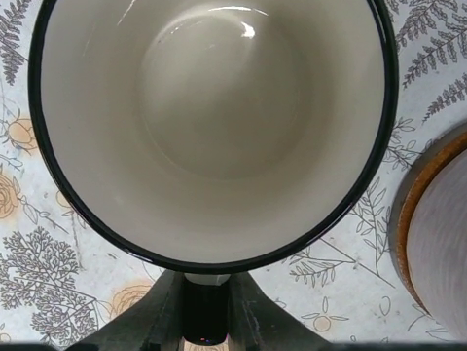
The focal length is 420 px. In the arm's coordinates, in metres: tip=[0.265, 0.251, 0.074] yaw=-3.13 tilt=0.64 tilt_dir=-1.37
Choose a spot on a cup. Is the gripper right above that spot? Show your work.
Cup: pixel (214, 89)
Where the gripper would land: (206, 270)
Error right in the image ~ 0.002 m
Error up in the image ~ 0.061 m
Image right, in the arm's axes = (cos(yaw), sin(yaw)) = (cos(-3.13), sin(-3.13)) = (-1.000, -0.012)
Image up, in the arm's axes = (-sin(yaw), cos(yaw)) = (0.012, -1.000)
Move = error right * image right + error up * image up = 0.002 * (-1.000, -0.012) + 0.061 * (0.012, -1.000) = (-0.001, -0.061) m
Target = tip + move = (0.265, 0.251) + (-0.001, -0.061) = (0.264, 0.190) m
Distance to move = sqrt((-0.001)**2 + (-0.061)**2) = 0.061 m
Lined up (within 0.02 m)? 0.061 >= 0.02, so no
